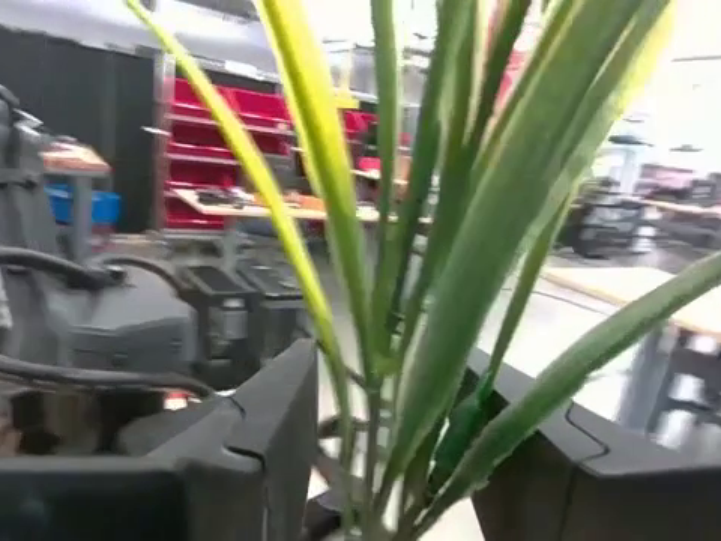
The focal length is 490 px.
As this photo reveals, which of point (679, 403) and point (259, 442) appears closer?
point (259, 442)

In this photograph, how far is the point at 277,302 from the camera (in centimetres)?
222.7

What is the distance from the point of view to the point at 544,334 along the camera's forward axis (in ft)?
11.842

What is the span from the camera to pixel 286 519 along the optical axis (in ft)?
0.236

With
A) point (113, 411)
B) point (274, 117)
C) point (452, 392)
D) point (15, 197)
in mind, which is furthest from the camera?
point (274, 117)

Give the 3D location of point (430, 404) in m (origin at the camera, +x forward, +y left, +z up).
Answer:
(0.091, -0.013, -0.025)

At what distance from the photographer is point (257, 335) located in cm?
222.8

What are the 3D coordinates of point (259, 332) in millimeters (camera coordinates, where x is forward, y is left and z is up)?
(2226, 473, -289)

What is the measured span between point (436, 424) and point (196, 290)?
2.217 m

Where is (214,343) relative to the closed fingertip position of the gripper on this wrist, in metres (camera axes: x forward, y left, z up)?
(2.031, 0.664, -0.308)

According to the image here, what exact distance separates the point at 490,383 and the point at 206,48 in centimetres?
464.1

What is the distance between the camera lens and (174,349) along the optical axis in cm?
23.5

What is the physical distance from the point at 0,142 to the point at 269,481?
0.362 m

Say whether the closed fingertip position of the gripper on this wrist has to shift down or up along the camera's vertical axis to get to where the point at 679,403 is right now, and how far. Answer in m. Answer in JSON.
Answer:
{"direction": "down", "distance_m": 0.628}

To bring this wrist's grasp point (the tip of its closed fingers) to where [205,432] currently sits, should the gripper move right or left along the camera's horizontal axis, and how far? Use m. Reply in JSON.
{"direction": "left", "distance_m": 0.025}

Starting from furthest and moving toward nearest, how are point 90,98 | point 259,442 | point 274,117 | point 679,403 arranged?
point 274,117
point 90,98
point 679,403
point 259,442

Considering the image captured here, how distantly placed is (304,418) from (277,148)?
166.53 inches

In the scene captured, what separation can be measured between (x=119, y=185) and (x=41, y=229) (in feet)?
12.418

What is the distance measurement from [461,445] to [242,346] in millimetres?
2213

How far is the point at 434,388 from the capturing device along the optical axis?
8.9cm

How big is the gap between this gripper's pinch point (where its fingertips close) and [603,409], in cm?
296.1

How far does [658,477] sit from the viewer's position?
0.161ft

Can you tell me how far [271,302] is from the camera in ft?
7.266

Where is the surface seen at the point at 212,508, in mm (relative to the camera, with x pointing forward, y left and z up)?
(39, 12, -20)

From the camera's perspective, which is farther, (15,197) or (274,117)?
(274,117)

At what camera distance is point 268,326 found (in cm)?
225.2

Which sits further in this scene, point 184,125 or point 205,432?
point 184,125
